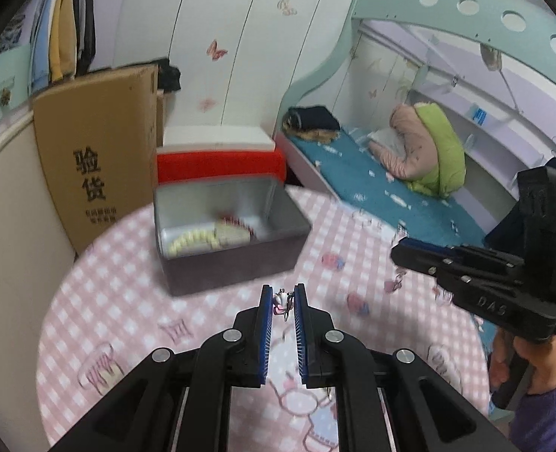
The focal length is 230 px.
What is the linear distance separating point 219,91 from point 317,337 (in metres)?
1.518

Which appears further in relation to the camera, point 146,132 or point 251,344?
point 146,132

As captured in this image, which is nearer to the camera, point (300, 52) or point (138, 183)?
point (138, 183)

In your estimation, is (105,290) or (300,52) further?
(300,52)

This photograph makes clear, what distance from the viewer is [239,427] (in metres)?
0.132

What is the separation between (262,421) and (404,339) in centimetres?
18.5

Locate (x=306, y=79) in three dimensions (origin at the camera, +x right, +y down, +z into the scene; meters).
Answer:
(0.187, -1.001, 1.344)

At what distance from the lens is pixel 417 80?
1.512 meters

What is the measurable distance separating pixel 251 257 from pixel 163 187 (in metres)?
0.119

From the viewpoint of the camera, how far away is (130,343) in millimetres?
160

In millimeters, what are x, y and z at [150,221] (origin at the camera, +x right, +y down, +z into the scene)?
(-166, -7, 271)

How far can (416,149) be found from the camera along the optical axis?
1216mm

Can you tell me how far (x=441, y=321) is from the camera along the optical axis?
24.9 centimetres

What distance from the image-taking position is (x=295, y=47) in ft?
3.842

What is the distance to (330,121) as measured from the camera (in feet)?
4.551

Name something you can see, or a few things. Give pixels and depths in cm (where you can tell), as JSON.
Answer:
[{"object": "pale beaded strand", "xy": [192, 241]}, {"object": "dark rectangular metal tin", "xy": [228, 261], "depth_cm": 20.0}]

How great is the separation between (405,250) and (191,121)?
150.4 cm

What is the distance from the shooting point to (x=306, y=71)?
132.0cm
